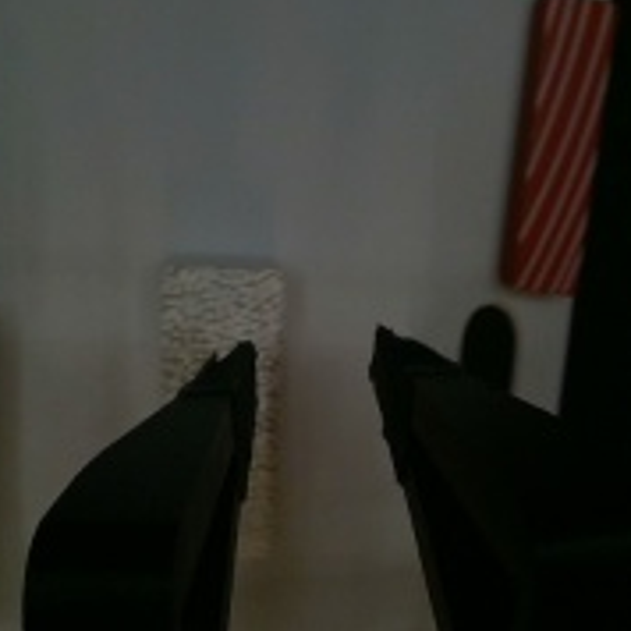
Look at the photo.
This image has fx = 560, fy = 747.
Q1. I need to know: is the white mat at (189,58) over 44 cm from the camera?
A1. Nope.

Q2. Quick one: depth of the salmon at (561,140)? (in cm) A rough figure will do.
A2. 21

Q3. Depth reading at pixel (171,23)? (in cm) A rough figure will do.
A3. 18

Q4. what is distance of pixel (79,249) to the camera
(in cm) A rough figure will do.
A4. 19

Q5. What depth does the camera see pixel (342,179) at? (in cm) A rough figure will do.
A5. 20

Q6. how far apart the white mat at (189,58) and the salmon at (561,140)
(in cm) A rough figure will do.
A6. 14

Q7. I need to know which is nearer the camera, pixel (625,232) or pixel (171,310).
A7. pixel (171,310)

